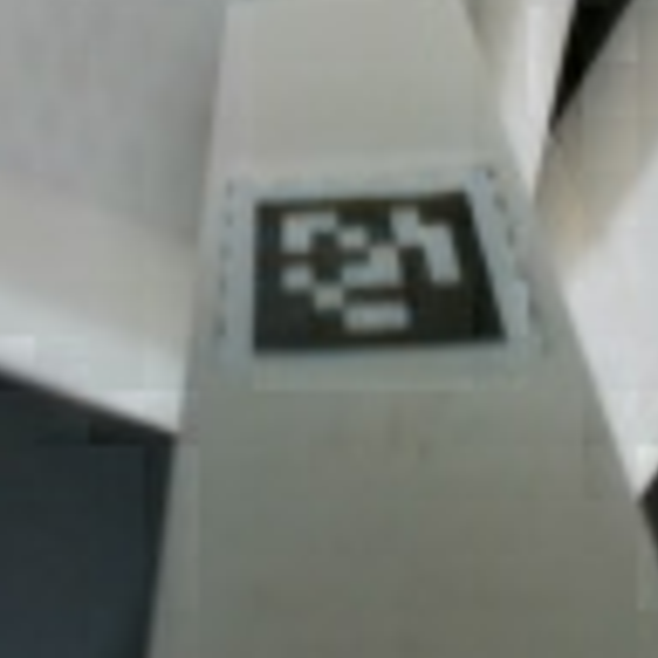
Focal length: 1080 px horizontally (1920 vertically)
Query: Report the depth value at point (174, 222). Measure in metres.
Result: 0.179
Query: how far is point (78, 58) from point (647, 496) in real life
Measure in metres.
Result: 0.107
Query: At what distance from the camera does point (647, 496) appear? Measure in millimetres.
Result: 194
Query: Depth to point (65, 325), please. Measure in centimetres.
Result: 16.7
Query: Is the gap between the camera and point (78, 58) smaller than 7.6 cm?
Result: No
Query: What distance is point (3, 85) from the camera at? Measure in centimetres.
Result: 17.3
